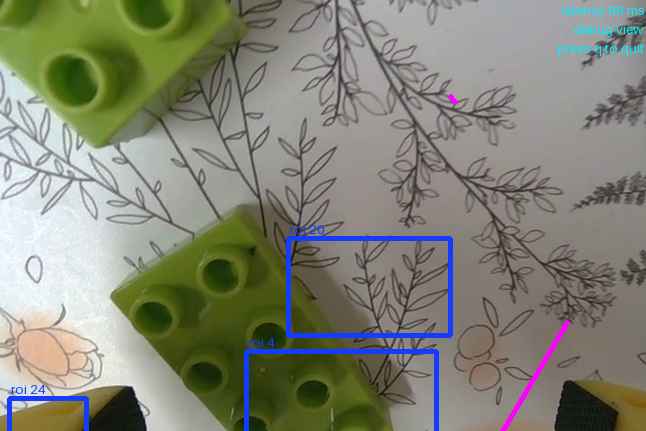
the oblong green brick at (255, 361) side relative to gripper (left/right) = Left
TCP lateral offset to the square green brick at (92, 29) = Left: 0.039 m
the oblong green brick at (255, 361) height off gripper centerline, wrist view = Up: 0.007 m
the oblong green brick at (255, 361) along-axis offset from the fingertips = 0.005 m
